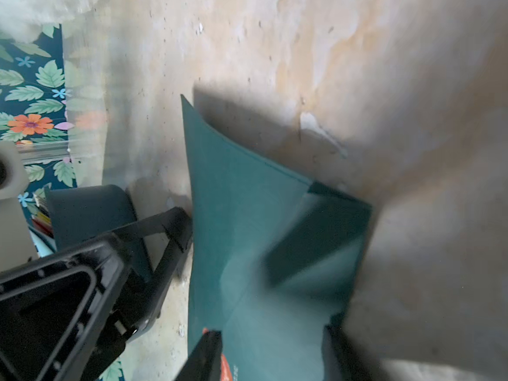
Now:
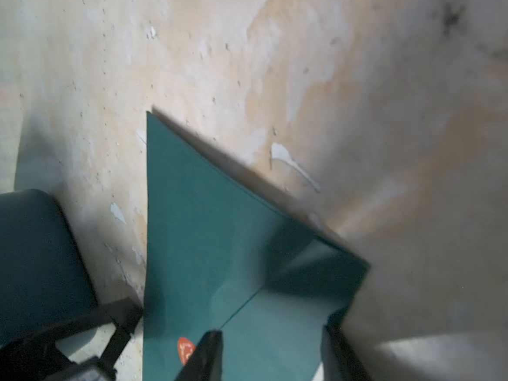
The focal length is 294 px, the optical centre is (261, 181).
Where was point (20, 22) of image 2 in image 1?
[107, 45]
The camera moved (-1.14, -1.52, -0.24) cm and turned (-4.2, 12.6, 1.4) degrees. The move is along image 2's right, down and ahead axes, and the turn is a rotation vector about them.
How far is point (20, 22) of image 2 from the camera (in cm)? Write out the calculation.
Match in image 1: (107, 45)
Lens distortion: small, but non-square pixels can throw off triangulation
Depth by eye ≈ 20.5 cm
